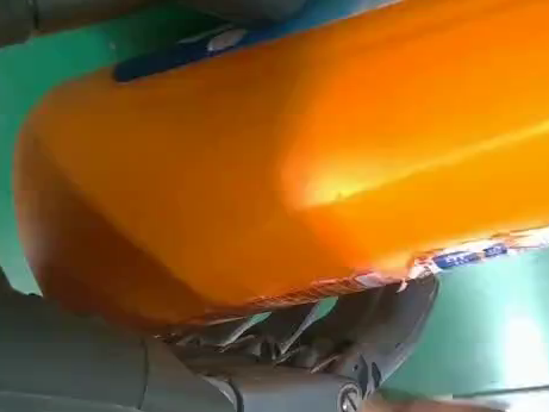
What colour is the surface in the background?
Green
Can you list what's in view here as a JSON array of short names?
["orange bottle-like object", "dark gripper fingers", "green surface"]
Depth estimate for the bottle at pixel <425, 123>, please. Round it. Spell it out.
Nine centimetres
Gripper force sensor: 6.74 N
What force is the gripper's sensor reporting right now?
The gripper force sensor reads 6.74 N.
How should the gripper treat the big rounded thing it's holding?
Grip it firmly but without squeezing hard.
